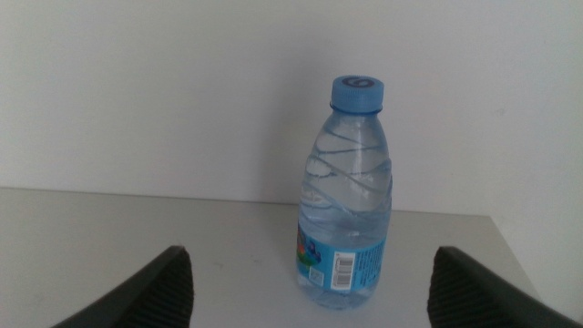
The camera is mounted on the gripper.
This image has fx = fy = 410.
Question: left/right distance from the fingertips to the bottle
Answer: Right 3.3 cm.

Question: How far in front of the tool tip does the bottle sit along the gripper's axis, ignoring sideways offset?
Answer: 14.7 cm.

